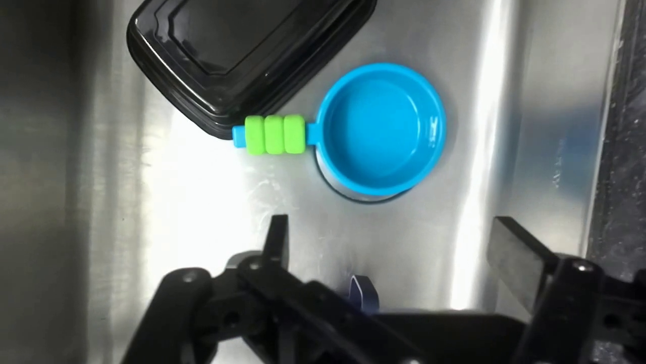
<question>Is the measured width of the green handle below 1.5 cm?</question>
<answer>No</answer>
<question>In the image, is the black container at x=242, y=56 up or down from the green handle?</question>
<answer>Up</answer>
